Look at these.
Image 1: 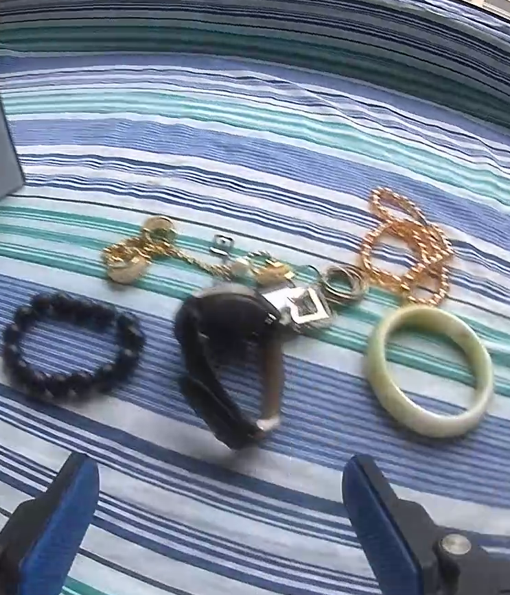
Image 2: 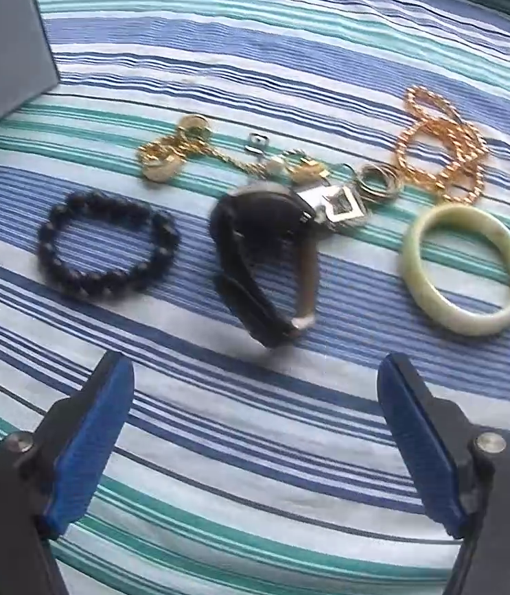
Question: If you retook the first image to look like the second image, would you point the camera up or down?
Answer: down

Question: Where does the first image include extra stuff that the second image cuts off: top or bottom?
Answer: top

